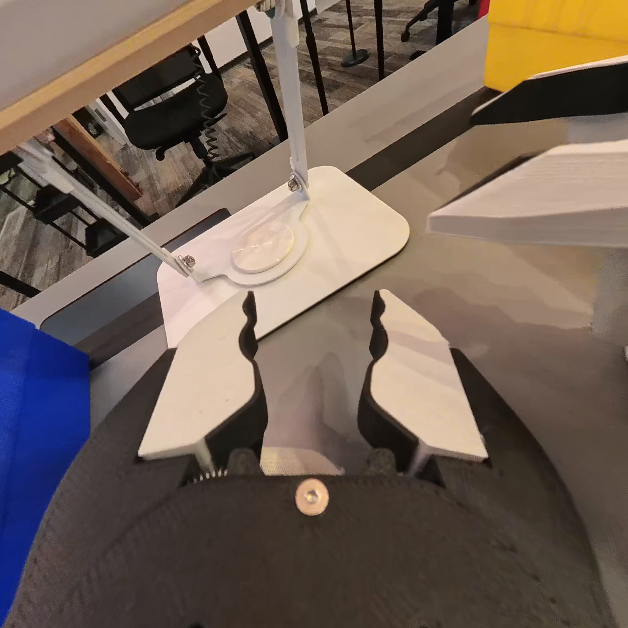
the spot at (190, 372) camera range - 8.0 centimetres
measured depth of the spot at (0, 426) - 15.3 centimetres
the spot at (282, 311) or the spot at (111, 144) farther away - The spot at (111, 144)
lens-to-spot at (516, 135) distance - 23.8 centimetres
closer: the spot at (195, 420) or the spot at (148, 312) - The spot at (195, 420)
